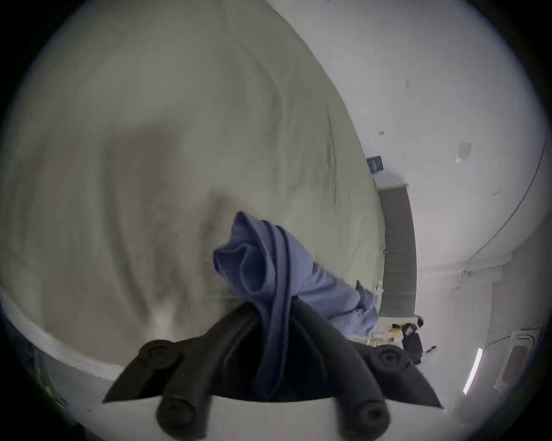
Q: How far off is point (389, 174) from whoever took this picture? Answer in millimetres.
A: About 1320 millimetres.
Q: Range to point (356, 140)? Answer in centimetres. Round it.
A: About 87 centimetres.
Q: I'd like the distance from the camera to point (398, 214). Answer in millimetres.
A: About 1097 millimetres.
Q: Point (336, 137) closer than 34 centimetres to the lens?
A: No.
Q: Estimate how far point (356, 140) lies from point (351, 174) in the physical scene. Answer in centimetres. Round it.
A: About 54 centimetres.
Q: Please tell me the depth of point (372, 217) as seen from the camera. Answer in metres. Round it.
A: About 0.84 metres.
